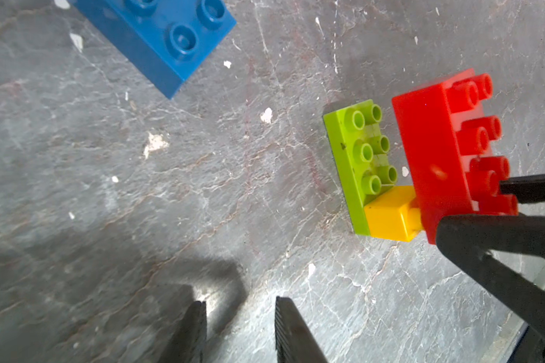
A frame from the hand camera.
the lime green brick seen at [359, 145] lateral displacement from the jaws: right: 6 cm
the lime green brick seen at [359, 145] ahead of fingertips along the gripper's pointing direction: 6 cm
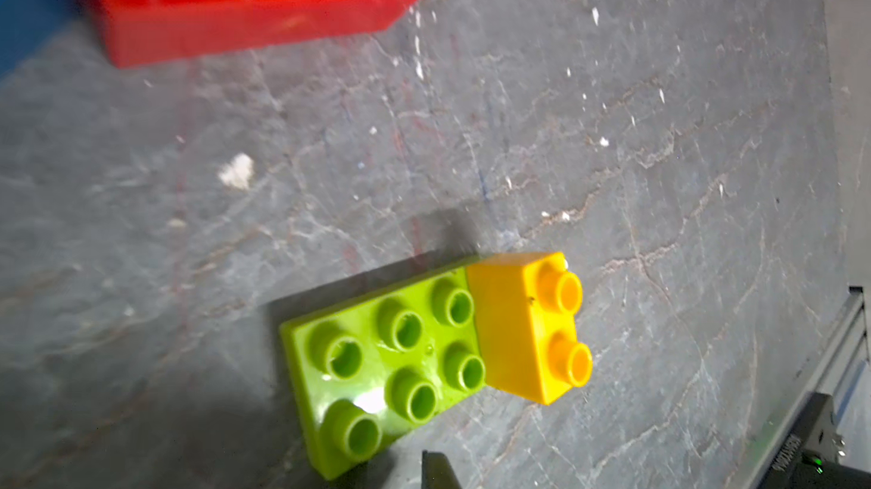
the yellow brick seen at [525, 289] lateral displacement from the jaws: right: 3 cm
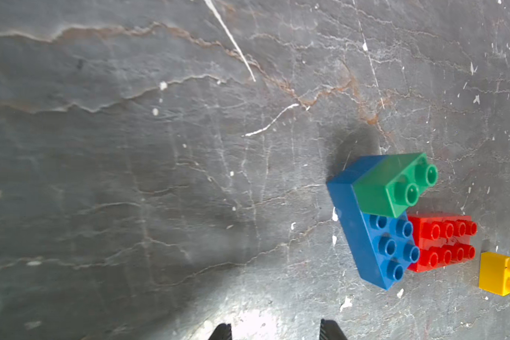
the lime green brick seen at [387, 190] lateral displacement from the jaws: right: 5 cm
